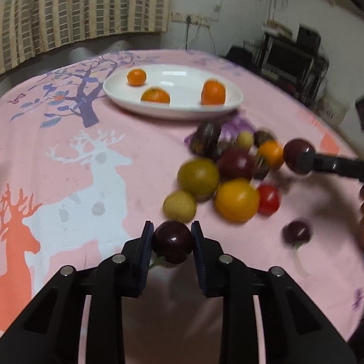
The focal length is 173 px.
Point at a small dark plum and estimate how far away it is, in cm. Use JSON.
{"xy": [173, 245], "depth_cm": 10.1}
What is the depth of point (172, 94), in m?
0.293
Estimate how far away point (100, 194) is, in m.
0.155
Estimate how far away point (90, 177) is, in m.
0.166
